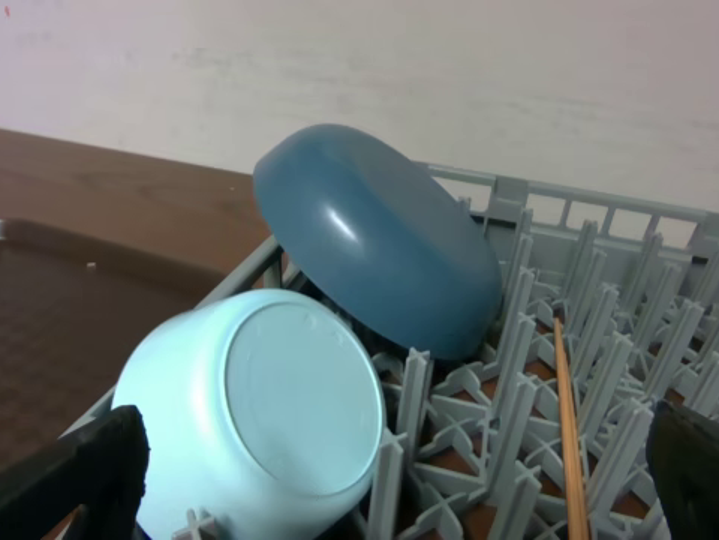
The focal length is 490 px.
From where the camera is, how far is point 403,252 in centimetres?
26.8

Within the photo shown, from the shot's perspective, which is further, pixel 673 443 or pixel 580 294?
pixel 580 294

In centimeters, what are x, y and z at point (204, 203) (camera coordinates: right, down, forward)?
(-18.1, -7.9, 59.0)

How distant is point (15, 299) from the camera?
405mm

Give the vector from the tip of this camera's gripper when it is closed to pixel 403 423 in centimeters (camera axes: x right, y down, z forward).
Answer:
(1.6, 4.8, 16.4)

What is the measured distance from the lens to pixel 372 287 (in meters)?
0.260

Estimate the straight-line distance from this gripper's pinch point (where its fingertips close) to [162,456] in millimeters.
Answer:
114

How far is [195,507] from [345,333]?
0.097 m

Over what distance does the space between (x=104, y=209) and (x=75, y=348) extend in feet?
0.814

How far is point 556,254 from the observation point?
450 millimetres

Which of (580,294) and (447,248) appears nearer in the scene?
(447,248)

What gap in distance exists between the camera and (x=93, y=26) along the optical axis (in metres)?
0.644

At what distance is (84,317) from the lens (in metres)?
0.390

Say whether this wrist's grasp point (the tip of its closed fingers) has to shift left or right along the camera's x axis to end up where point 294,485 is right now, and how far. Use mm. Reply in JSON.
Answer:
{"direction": "left", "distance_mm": 31}

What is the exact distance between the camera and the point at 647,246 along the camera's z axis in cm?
41.4

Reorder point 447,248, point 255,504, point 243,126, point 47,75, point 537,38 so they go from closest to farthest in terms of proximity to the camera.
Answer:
point 255,504 → point 447,248 → point 537,38 → point 243,126 → point 47,75

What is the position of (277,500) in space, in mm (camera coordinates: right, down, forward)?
(-28, 79, 170)

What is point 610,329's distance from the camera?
1.209 feet

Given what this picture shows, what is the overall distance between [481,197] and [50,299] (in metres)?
0.380

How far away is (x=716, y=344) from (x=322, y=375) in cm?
32.2

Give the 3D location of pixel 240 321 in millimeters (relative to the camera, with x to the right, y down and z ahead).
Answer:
(-47, 21, 198)

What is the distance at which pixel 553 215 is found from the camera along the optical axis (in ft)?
1.557

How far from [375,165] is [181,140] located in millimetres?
455

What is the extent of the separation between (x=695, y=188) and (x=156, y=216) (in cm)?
60.0

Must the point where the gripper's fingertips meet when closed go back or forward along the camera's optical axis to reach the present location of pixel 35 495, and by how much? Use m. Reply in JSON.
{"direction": "back", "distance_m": 0.033}

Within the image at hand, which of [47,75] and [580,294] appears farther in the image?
[47,75]

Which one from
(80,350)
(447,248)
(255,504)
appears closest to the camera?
(255,504)
